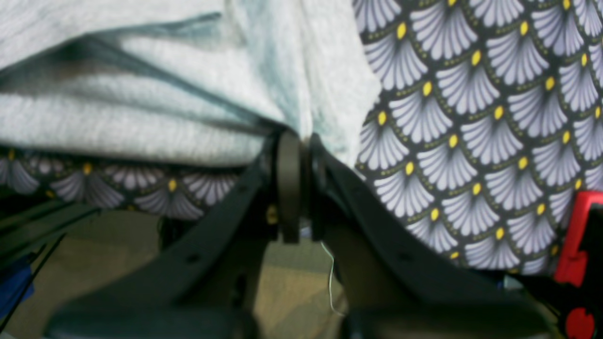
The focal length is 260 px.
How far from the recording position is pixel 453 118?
0.14 meters

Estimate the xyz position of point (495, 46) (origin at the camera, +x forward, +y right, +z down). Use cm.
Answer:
(13.2, 10.0, -6.4)

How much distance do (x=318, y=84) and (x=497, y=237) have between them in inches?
5.42

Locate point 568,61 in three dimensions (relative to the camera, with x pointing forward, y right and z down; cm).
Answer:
(13.6, 14.3, -5.8)

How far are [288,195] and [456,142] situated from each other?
0.332 ft

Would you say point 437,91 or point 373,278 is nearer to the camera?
point 373,278

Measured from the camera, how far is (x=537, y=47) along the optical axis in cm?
13.4

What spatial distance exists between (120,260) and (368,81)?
3.170ft

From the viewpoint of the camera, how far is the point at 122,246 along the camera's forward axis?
0.80m

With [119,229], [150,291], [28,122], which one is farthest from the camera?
[119,229]

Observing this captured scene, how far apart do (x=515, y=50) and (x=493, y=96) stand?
25mm

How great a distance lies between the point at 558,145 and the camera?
0.15 metres

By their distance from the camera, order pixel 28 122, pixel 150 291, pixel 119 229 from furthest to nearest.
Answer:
pixel 119 229, pixel 28 122, pixel 150 291

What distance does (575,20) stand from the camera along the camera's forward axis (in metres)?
0.13

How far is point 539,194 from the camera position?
0.491 ft

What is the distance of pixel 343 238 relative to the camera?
0.08 m

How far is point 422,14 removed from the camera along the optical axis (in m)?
0.13

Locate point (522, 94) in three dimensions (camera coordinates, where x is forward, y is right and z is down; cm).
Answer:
(13.9, 11.9, -4.1)

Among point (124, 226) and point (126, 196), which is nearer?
point (126, 196)

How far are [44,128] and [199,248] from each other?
0.12m

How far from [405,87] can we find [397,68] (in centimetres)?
1.0

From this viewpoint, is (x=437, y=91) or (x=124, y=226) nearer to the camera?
(x=437, y=91)

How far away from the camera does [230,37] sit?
117mm
